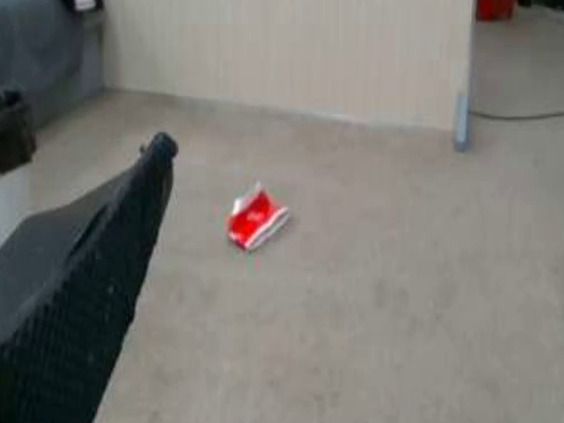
**Question:** How far is pixel 176,18 from where the picture was taken? Roughly is fine. Write numbers in words.
**Answer:** Six feet

**Question:** From the camera's point of view, is pixel 232,108 or pixel 244,174 farther away?
**Answer:** Pixel 232,108

**Question:** If you stretched a string from pixel 232,108 straight to pixel 475,248, how long would it be? Roughly is fine. Write numbers in words.
**Answer:** Three feet

**Question:** Quick one: depth of pixel 475,248? Roughly is fine. Write numbers in words.
**Answer:** Four feet

**Question:** Camera-to-pixel 467,138 range? Roughly is fine. Write numbers in words.
**Answer:** Six feet

**Question:** Nearer to camera: pixel 471,174, or pixel 348,416?
**Answer:** Pixel 348,416

**Question:** Give an estimate of the distance between pixel 467,138 and pixel 348,416. Roughly is fine. Write numbers in words.
**Answer:** Four feet

**Question:** Give the 3D distance separating pixel 176,18 and pixel 471,174. Roughly is fine. Write numbers in words.
**Answer:** Three feet

